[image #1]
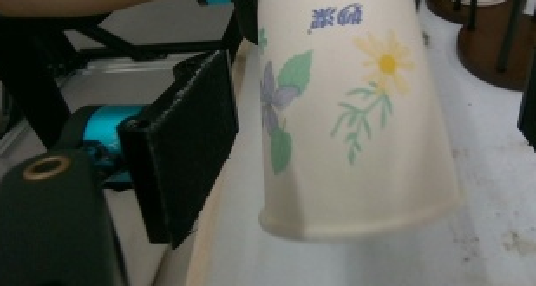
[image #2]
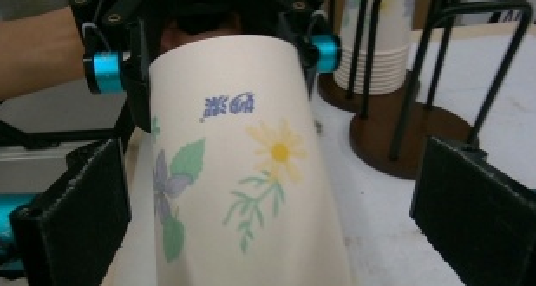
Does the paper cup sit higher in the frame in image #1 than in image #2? Yes
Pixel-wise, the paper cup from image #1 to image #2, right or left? Left
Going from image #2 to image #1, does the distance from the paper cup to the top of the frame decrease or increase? Decrease
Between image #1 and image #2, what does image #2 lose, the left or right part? Left
